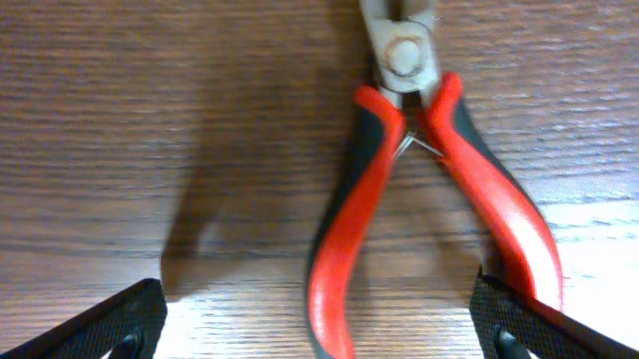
Suppose the curved black-and-red handle at [380, 119] is pushed on its left side, camera view. Does it slide toward the pliers at [506, 209]?
Answer:
Yes.
If the gripper ignored the item closer to the image's bottom edge, which of the pliers at [506, 209] or the curved black-and-red handle at [380, 119] would it pick?
Answer:
The curved black-and-red handle.
Looking at this photo, which side of the pliers at [506, 209] holds the curved black-and-red handle at [380, 119], right or left?
Answer:
Left.
